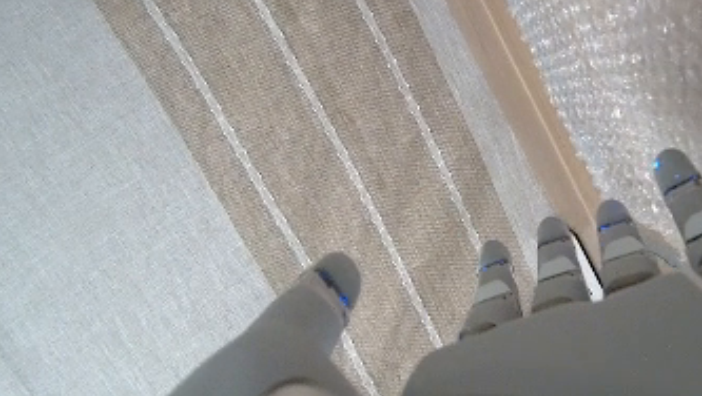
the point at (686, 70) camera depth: 16.0 cm
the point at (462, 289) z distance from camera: 64.6 cm
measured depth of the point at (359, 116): 61.9 cm
